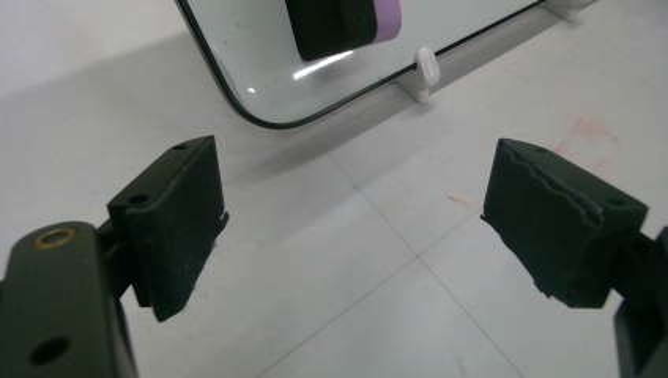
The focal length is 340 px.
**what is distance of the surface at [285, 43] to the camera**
16.6 centimeters

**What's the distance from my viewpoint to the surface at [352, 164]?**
19.8 centimeters

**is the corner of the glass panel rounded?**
Yes, the visible corner of the glass panel is rounded.

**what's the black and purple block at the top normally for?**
Wiping marks off a board

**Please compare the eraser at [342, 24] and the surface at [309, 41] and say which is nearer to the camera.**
the eraser at [342, 24]

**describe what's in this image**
Two dark gripper fingers are open over a whitish surface with thin crossing lines and faint reddish marks, with a round-cornered glass panel, a white clip and a black and purple block near the top.

